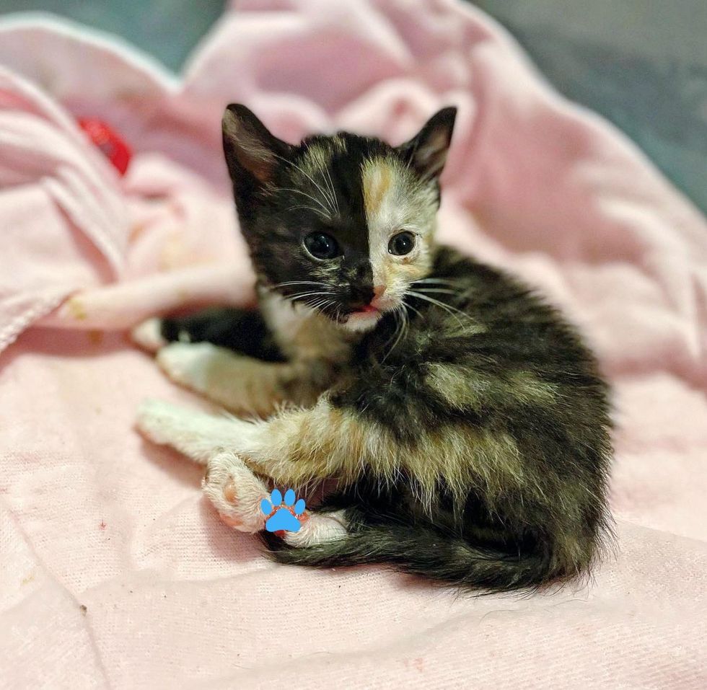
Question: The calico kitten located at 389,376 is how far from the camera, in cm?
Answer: Its depth is about 29.3 cm.

